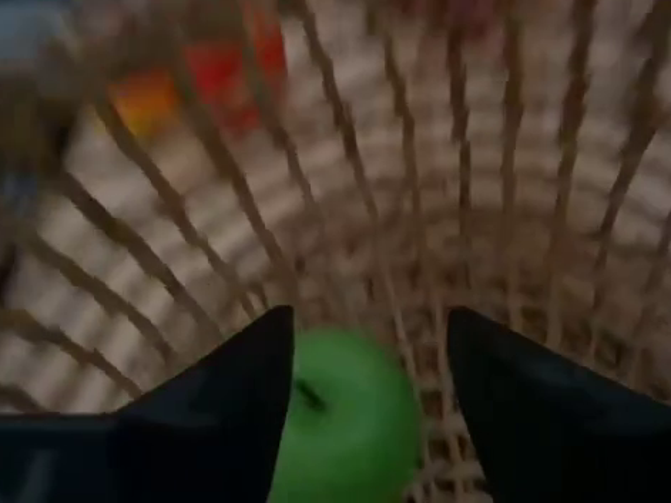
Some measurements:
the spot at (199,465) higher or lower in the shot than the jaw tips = lower
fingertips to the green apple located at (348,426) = 8.6 cm
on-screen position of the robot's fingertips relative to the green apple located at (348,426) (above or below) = above
